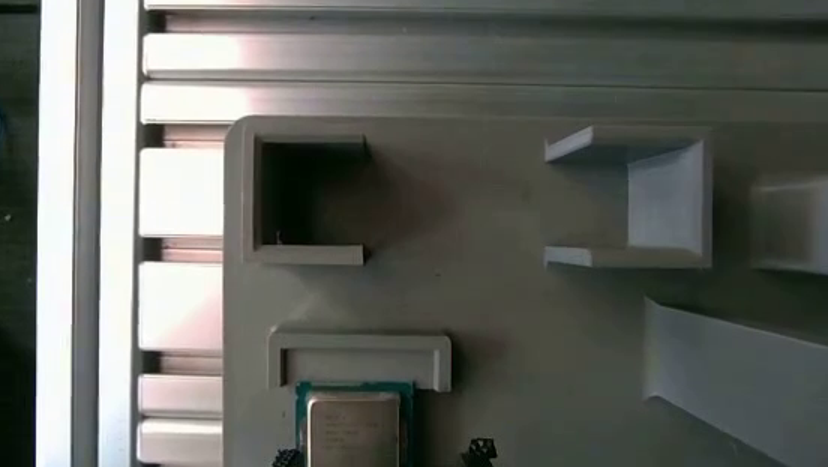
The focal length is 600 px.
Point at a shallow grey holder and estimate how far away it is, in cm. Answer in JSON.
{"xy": [666, 159], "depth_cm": 17.2}
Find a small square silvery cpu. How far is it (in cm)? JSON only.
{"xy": [353, 427], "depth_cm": 18.6}
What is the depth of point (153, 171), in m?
0.21
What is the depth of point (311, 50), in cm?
20.7
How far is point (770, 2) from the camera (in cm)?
20.1
